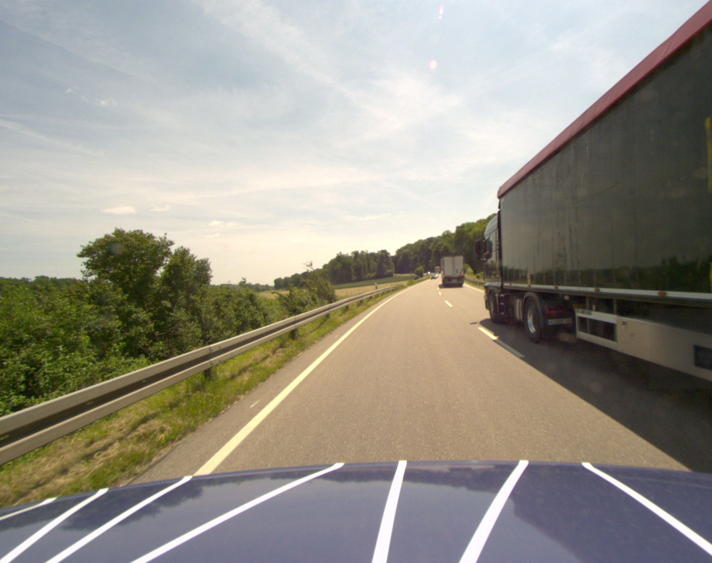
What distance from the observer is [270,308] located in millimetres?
18750

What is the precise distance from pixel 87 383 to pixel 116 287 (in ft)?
18.4

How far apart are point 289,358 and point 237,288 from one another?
11481mm

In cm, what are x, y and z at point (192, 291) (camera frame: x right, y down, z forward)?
(-606, 39, 1468)

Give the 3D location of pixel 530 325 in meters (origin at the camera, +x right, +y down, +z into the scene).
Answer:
(4.22, 1.04, 8.07)

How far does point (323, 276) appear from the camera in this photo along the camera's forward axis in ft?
94.8

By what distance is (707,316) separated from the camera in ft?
9.62

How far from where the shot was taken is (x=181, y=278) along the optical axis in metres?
13.4

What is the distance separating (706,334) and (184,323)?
514 inches

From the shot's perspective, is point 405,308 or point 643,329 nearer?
point 643,329

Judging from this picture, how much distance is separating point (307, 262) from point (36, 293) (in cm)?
1922

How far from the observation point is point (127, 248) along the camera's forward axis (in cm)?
1128

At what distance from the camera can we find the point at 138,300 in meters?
12.2

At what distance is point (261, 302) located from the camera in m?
18.6

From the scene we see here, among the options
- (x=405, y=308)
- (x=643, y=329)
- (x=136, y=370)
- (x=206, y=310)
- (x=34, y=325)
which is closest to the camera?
(x=643, y=329)

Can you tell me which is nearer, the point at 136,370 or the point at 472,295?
the point at 136,370

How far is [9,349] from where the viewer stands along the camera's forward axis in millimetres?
8467

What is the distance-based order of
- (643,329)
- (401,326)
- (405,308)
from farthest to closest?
1. (405,308)
2. (401,326)
3. (643,329)

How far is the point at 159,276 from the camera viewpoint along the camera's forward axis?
597 inches

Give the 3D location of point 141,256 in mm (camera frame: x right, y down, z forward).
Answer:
(-6755, -818, 12600)

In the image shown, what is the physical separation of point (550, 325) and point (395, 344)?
3.77m

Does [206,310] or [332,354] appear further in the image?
[206,310]

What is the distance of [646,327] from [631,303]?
1.71 ft
